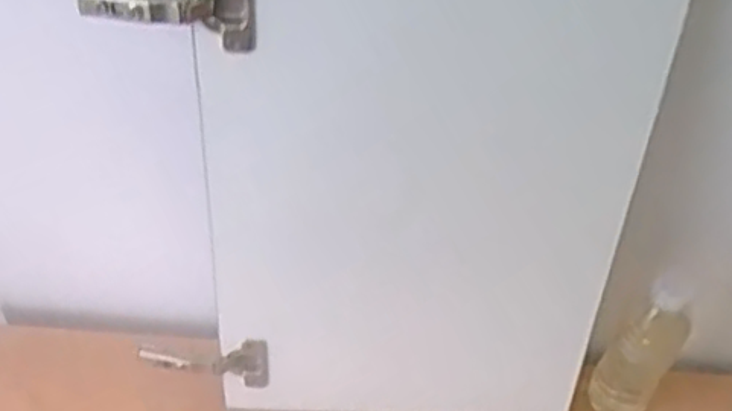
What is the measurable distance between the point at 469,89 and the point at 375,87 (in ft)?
0.245

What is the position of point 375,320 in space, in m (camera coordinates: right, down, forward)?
(0.007, 0.104, 0.790)

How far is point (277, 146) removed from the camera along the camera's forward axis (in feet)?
2.230

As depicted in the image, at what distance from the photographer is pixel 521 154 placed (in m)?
0.722

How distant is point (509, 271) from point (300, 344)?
198mm

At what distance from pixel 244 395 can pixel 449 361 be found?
0.194 meters

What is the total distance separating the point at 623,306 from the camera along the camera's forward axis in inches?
34.33

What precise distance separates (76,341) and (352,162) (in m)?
0.382

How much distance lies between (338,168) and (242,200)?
0.272 ft

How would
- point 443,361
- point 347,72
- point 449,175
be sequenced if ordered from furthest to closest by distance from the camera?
1. point 443,361
2. point 449,175
3. point 347,72

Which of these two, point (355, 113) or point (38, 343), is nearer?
point (355, 113)

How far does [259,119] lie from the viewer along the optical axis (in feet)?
2.146

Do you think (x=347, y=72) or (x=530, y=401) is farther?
(x=530, y=401)

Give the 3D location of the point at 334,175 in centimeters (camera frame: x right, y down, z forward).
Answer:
(-2.8, -2.5, 71.3)

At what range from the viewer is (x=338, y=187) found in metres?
0.723

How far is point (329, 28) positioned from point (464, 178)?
18.9cm

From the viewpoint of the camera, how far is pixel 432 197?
73.9cm

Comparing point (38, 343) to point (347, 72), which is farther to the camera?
point (38, 343)

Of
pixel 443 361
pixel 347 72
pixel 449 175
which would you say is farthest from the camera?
pixel 443 361

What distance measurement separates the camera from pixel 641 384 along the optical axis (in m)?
0.826

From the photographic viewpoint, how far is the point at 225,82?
618mm

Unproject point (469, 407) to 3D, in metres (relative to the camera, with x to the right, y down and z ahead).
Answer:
(0.095, 0.191, 0.831)

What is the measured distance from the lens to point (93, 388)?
84.2 cm
